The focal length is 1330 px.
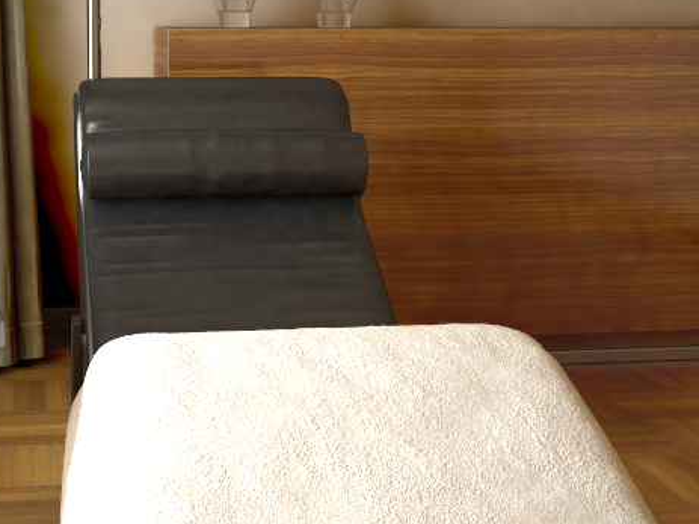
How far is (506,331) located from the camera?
1.85m

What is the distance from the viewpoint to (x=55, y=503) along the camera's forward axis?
2548 millimetres

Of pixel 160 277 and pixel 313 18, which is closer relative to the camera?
pixel 160 277

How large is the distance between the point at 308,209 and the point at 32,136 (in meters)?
1.08

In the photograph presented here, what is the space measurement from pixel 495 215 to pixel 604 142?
346mm

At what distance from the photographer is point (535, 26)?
3947 millimetres

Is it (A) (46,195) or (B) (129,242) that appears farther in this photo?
(A) (46,195)

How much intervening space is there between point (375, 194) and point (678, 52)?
887mm

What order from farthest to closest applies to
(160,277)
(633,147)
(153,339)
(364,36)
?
(633,147) → (364,36) → (160,277) → (153,339)

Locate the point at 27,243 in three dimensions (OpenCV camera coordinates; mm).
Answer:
(-848, -47, 3461)

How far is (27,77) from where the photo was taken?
11.2ft

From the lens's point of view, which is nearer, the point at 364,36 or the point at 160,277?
the point at 160,277

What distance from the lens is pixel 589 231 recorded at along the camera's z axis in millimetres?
3626

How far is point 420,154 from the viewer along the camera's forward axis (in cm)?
348

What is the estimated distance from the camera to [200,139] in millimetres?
2592

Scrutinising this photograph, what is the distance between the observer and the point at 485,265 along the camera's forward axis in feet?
11.7

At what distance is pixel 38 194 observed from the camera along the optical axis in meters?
3.70

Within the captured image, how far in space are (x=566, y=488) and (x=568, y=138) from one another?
2.13m

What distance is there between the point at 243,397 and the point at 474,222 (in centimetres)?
201

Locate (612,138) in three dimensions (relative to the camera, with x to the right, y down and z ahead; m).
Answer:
(0.69, -0.33, 3.59)

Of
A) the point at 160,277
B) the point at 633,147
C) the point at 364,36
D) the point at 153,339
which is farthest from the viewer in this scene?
the point at 633,147

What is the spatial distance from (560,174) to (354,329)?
185 cm

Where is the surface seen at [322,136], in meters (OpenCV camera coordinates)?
(-0.05, -0.25, 2.66)
